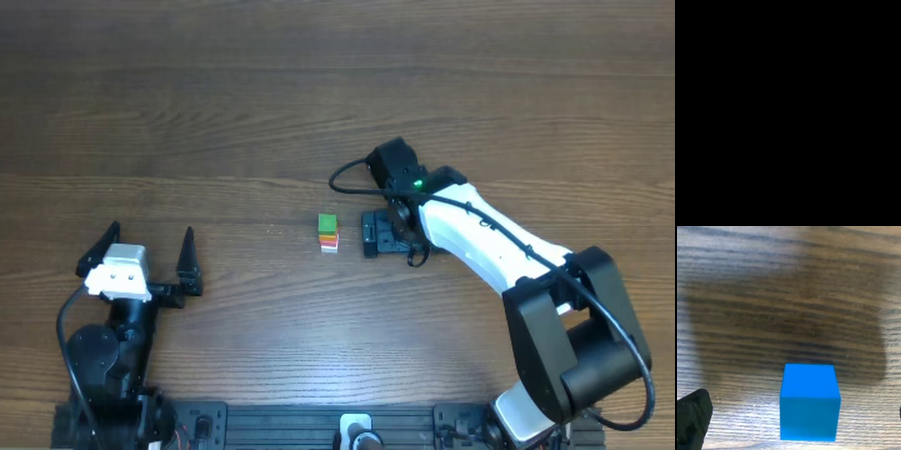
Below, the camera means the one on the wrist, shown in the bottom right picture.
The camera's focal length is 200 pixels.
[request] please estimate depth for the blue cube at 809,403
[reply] 8.4 centimetres.
